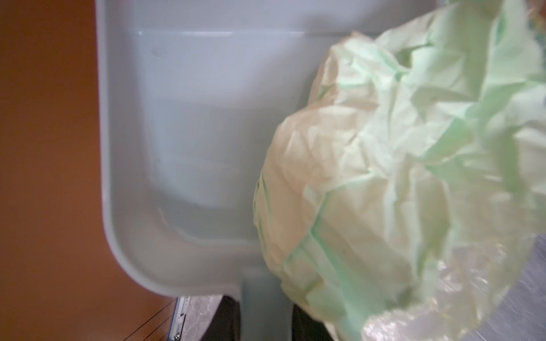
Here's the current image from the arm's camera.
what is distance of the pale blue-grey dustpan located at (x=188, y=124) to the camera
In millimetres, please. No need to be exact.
Its depth is about 85 millimetres.
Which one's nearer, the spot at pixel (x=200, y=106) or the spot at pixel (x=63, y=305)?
The spot at pixel (x=200, y=106) is nearer.
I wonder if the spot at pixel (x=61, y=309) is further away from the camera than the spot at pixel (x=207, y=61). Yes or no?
yes
